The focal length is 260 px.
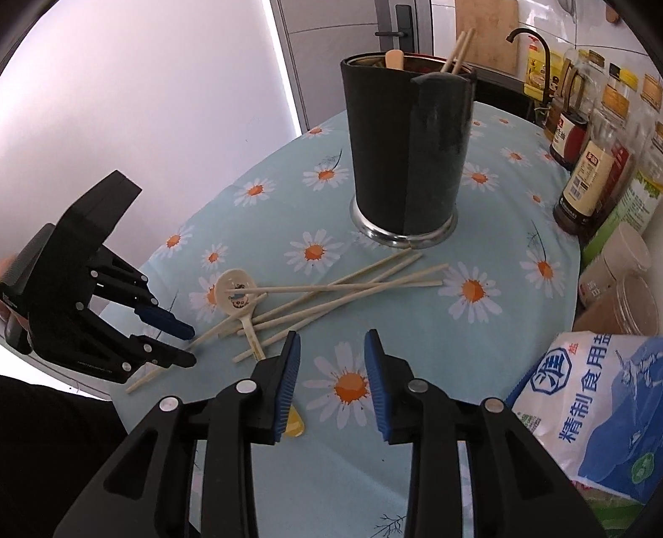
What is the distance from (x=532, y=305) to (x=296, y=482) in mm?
247

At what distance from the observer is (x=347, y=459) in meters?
0.144

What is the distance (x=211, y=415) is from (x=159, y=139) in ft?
4.731

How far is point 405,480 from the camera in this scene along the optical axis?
5.02 inches

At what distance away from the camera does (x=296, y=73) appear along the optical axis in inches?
49.71

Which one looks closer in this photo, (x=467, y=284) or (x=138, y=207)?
(x=467, y=284)

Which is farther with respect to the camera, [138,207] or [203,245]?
[138,207]

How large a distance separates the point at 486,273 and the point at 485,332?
0.197 feet

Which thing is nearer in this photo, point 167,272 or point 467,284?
point 467,284

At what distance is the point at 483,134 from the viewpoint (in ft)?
1.216

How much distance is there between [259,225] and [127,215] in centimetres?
128.3

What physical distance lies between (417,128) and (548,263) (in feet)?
0.667

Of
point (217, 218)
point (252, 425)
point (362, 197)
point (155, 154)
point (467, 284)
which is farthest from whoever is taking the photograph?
point (155, 154)

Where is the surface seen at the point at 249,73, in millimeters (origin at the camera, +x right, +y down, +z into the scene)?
(-478, -1159, 1149)

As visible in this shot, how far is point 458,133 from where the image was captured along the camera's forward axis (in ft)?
0.512

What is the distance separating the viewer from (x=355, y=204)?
27.7cm

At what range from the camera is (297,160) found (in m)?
0.367

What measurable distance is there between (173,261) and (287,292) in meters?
0.168

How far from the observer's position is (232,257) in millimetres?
267

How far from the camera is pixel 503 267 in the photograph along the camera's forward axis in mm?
212

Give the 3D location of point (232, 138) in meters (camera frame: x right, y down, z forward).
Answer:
(-0.596, -0.791, 1.338)

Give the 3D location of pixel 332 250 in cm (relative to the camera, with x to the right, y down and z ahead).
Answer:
(0.1, -1.8, 25.2)

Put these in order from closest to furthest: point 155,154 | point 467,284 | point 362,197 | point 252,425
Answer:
1. point 252,425
2. point 467,284
3. point 362,197
4. point 155,154
